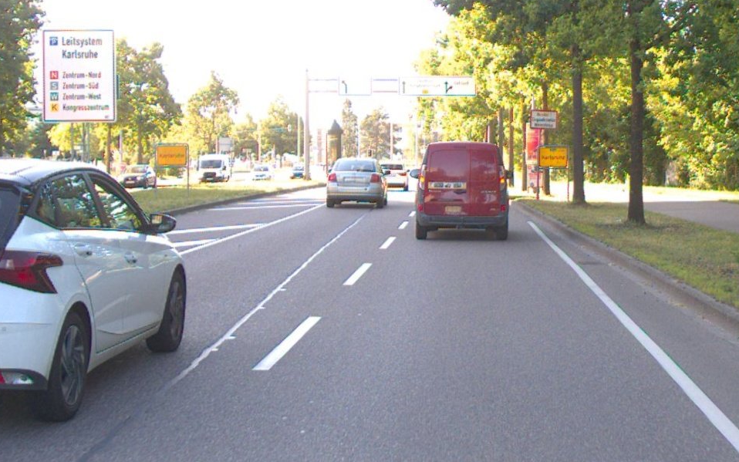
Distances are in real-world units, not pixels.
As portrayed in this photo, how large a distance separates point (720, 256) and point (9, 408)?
12340mm

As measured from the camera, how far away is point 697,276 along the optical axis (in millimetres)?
13776

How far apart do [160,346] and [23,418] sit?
2787 millimetres

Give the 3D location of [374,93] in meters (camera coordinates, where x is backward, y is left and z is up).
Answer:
(-79.28, -0.32, 8.33)

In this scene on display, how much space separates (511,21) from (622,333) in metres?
27.7

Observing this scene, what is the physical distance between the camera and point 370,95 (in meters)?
79.7

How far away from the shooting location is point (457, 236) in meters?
23.8

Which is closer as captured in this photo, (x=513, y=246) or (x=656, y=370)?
(x=656, y=370)

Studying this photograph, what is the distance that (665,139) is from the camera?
225 ft

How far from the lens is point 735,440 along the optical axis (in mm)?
6777

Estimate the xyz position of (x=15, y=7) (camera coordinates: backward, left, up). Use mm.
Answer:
(-55804, 15292, 9332)

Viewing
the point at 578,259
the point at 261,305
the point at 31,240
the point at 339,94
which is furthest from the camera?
the point at 339,94

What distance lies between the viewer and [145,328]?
8992mm

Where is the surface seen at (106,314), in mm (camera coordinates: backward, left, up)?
(-7981, 1608, -486)

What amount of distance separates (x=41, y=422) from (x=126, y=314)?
5.37 ft

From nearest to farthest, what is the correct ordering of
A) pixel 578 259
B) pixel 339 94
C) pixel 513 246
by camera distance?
pixel 578 259
pixel 513 246
pixel 339 94

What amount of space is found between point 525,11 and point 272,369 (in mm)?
28065

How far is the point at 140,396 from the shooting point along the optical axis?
8110mm

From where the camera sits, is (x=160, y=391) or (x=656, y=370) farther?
(x=656, y=370)

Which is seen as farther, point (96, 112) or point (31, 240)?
point (96, 112)

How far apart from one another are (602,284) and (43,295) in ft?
29.8

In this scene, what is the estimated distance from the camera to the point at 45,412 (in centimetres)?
657

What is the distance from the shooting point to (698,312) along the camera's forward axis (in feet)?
40.3
